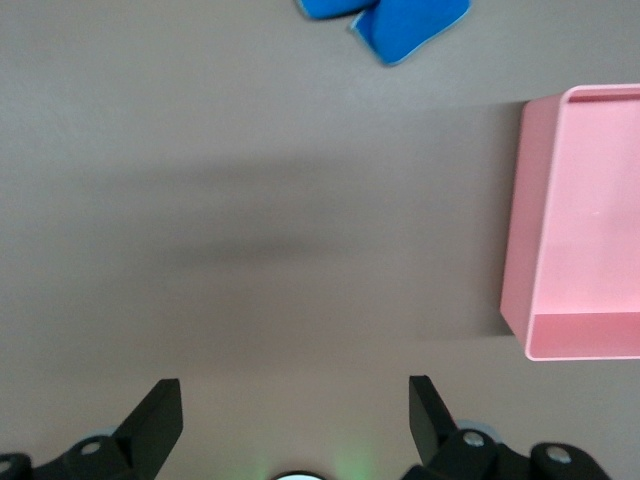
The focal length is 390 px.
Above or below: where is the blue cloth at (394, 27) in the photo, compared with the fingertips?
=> above
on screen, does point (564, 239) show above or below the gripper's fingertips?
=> above
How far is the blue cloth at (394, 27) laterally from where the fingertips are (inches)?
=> 3.7 right
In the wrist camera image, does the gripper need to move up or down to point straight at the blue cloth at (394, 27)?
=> up
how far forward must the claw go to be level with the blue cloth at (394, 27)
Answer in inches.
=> 11.8
